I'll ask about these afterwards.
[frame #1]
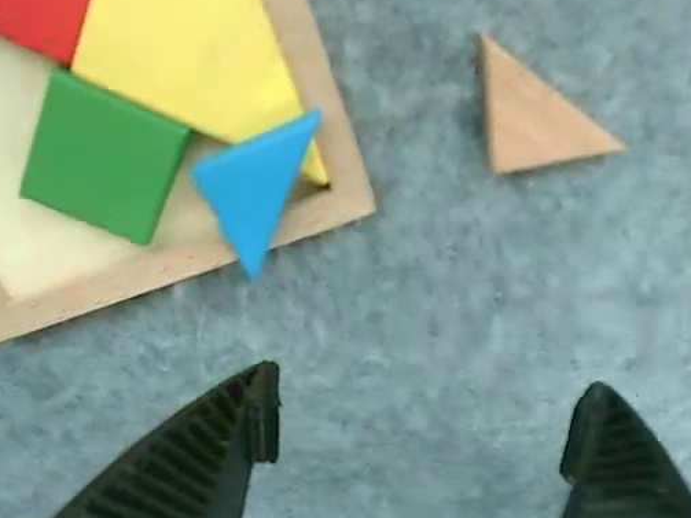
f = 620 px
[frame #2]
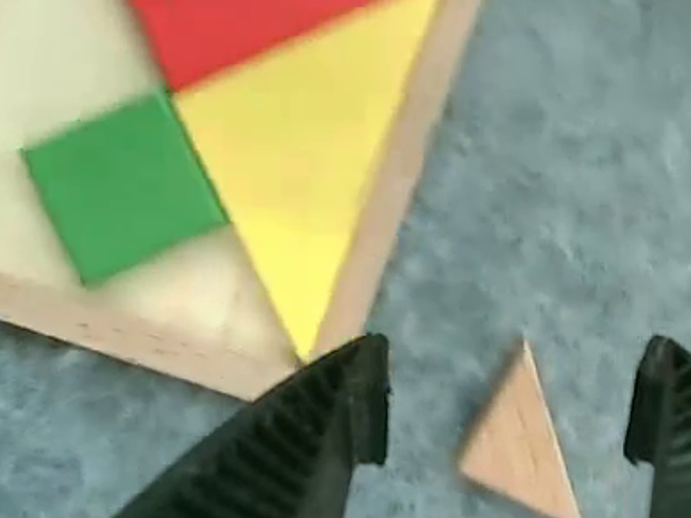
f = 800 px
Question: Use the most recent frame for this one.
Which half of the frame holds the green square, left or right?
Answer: left

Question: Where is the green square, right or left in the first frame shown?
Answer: left

